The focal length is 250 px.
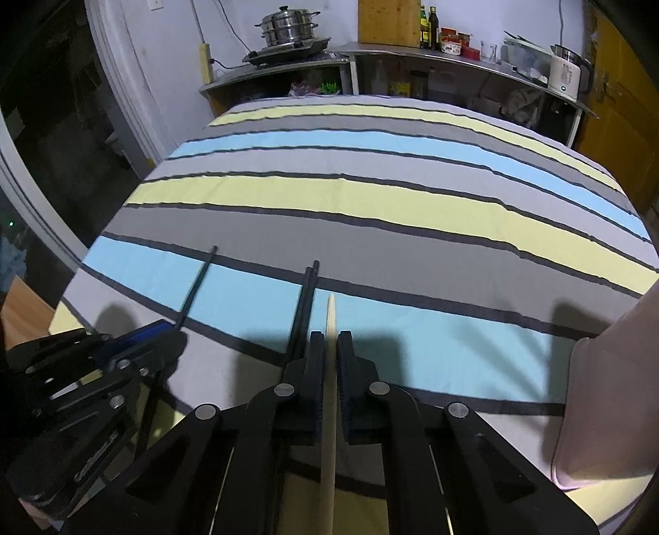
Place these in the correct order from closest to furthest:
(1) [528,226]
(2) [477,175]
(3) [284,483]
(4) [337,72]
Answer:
(3) [284,483] → (1) [528,226] → (2) [477,175] → (4) [337,72]

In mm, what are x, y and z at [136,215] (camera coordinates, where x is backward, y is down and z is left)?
(-237, -74, 230)

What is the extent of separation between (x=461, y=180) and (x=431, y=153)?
0.049 meters

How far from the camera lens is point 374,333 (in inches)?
5.12

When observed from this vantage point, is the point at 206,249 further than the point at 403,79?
No

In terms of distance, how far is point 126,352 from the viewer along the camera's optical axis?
0.334ft

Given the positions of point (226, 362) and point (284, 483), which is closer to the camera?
point (284, 483)

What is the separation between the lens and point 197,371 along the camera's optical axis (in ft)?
0.427

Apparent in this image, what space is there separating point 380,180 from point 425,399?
168 mm

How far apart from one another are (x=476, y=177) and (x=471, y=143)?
79mm

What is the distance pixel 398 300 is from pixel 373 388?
0.069 m

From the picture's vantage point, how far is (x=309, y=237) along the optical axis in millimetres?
174

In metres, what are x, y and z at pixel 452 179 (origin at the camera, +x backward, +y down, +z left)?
(-0.191, -0.084, -0.110)

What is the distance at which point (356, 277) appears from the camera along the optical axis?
0.151m

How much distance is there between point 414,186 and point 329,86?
991 millimetres

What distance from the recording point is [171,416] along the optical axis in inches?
4.52

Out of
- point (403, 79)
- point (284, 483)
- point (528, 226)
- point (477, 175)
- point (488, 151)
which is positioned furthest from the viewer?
point (403, 79)

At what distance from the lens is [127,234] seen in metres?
0.220

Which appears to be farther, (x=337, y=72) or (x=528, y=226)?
(x=337, y=72)

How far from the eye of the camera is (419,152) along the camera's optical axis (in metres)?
0.220

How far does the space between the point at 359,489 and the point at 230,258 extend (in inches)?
6.53

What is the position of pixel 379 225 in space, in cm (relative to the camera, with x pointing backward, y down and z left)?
(-17.1, -3.5, -3.6)

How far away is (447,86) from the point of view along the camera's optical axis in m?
0.899
